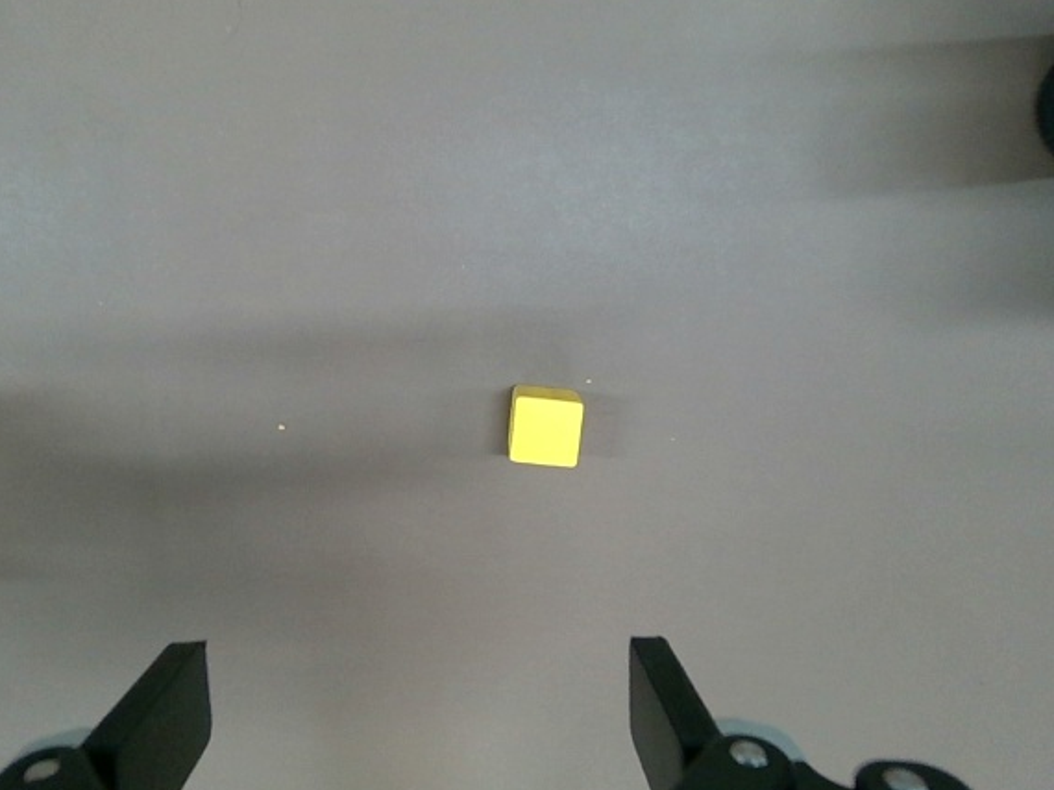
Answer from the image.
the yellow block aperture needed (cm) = 5.0
